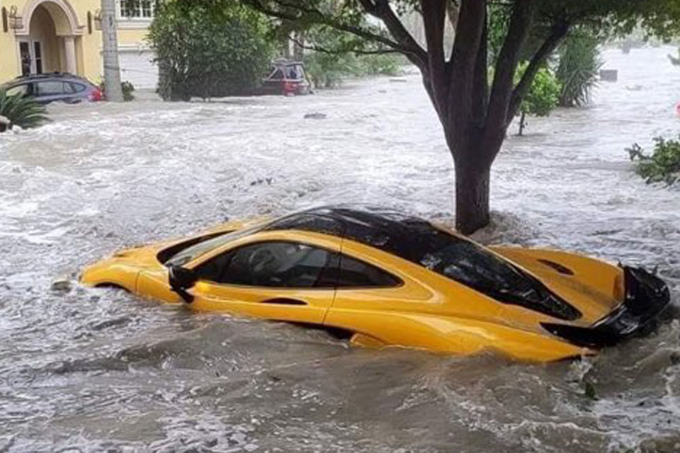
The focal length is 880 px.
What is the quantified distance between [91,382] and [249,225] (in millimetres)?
2179

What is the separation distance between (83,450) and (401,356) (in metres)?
1.94

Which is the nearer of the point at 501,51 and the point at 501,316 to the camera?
the point at 501,316

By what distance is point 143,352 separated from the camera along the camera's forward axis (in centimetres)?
600

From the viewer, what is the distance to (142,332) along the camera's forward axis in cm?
628

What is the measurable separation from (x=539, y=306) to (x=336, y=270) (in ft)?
4.35

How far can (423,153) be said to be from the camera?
61.5 feet

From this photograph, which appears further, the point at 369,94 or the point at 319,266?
the point at 369,94

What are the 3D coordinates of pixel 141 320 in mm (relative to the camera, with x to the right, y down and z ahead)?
(-1479, 698, 6516)

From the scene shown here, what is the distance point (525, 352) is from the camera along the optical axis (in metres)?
5.05

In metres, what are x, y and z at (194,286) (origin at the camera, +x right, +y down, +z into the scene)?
(-1.05, 0.43, 6.29)

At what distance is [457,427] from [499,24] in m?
8.35

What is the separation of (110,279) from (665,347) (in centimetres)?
415

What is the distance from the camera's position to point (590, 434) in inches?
180

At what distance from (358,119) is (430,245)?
65.0 ft

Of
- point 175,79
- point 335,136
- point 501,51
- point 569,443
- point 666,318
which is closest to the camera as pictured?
point 569,443

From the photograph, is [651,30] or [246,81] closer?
[651,30]

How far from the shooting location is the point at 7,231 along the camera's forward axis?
11.4m

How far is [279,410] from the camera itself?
5.05 meters

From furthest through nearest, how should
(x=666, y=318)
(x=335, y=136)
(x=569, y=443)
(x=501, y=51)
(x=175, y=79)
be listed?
(x=175, y=79)
(x=335, y=136)
(x=501, y=51)
(x=666, y=318)
(x=569, y=443)

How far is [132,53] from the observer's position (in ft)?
119

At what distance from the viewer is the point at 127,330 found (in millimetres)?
6426

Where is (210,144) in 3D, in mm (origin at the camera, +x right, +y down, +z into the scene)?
(-2891, -1829, 19578)
